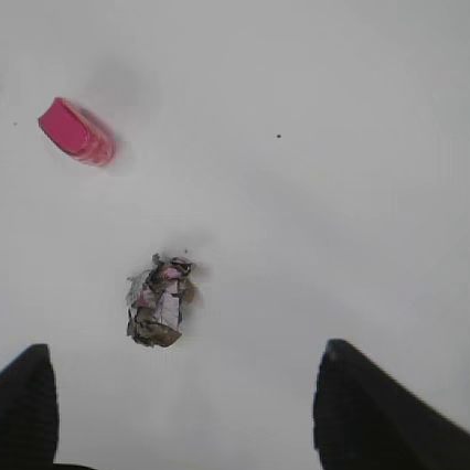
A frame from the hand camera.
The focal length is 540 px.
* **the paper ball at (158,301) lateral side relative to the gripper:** left
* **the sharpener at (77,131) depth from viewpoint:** 27.6cm
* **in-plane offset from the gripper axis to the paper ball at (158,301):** 1.0cm to the left, then 7.3cm down
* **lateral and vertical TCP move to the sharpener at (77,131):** 5.0cm to the left, then 1.1cm up
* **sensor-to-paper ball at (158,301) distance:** 28.7cm
